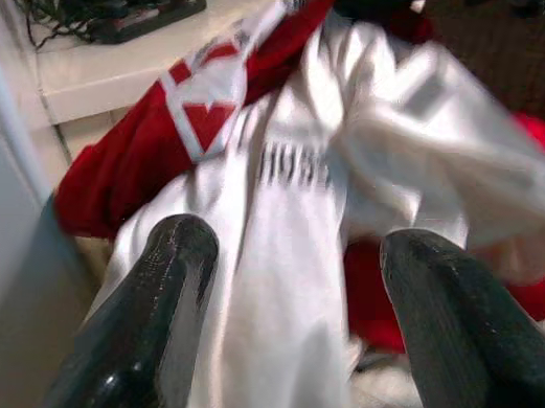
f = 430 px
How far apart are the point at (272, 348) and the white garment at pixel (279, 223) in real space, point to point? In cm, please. 5.4 centimetres
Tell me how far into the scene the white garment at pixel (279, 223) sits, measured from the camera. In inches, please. 7.4 inches
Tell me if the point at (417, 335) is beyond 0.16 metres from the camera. no
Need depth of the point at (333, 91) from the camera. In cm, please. 22.3 centimetres
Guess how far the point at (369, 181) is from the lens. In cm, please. 19.4 centimetres
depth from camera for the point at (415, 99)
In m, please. 0.208 metres
